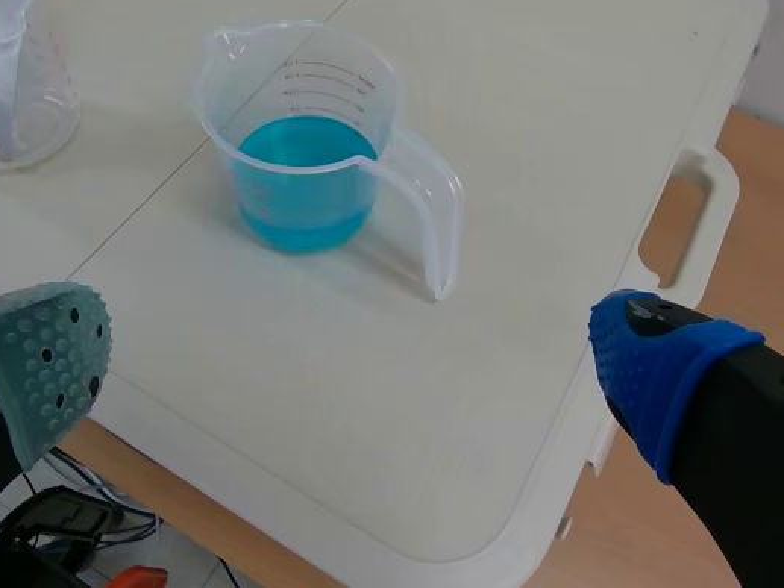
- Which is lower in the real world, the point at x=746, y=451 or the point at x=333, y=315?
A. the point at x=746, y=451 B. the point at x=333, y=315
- B
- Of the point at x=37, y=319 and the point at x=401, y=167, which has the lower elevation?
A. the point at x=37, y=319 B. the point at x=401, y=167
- B
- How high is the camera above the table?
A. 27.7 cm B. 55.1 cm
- A
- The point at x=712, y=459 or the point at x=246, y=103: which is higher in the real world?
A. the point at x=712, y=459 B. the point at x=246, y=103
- A
